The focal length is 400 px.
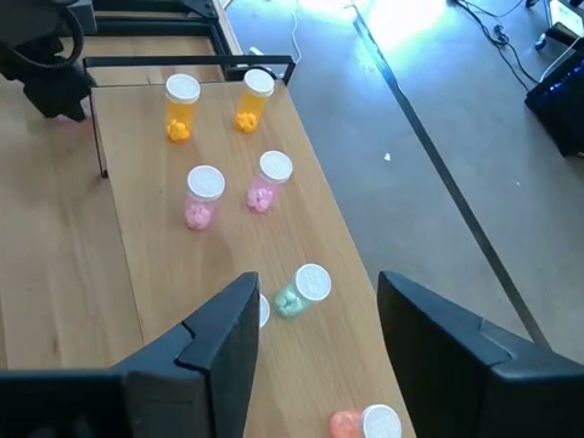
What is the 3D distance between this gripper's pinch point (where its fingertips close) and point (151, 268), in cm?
22.7

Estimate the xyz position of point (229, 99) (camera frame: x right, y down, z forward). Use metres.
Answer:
(-0.065, -0.123, 0.406)

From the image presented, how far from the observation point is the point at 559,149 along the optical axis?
2418 mm

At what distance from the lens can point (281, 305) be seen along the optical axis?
0.32 metres

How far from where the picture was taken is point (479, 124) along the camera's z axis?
7.430 ft

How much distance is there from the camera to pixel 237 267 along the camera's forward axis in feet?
1.07

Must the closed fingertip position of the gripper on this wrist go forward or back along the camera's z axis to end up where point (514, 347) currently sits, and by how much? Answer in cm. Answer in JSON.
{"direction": "back", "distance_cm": 4.4}

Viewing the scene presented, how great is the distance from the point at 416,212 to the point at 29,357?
1.66 meters

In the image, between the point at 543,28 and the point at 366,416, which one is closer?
the point at 366,416

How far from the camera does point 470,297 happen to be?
5.522 ft

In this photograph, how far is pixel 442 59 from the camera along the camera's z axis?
2.45m

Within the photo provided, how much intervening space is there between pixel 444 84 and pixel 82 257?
2.37 metres

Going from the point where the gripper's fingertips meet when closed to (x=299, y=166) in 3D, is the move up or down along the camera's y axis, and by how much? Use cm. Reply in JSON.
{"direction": "up", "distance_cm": 7.2}

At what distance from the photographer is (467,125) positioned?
2222 mm

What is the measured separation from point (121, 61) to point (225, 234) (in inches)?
7.04

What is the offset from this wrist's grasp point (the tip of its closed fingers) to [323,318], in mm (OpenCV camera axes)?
(17, 64, 220)

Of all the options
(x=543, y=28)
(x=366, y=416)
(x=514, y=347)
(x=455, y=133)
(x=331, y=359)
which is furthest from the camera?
(x=543, y=28)

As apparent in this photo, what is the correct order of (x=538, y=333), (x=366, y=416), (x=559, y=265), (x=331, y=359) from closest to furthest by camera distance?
(x=366, y=416) < (x=331, y=359) < (x=538, y=333) < (x=559, y=265)

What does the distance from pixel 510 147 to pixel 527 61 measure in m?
0.97

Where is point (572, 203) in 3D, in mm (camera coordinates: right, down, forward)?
(1571, -85, 2212)

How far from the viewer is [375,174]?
6.010 ft

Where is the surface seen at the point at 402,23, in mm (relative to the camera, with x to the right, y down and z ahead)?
(696, -1236, 2495)

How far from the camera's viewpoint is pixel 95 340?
0.40 meters

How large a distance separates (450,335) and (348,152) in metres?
1.81

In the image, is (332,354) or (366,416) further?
(332,354)

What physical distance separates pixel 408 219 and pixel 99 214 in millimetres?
1508

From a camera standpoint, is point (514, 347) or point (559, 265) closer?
point (514, 347)
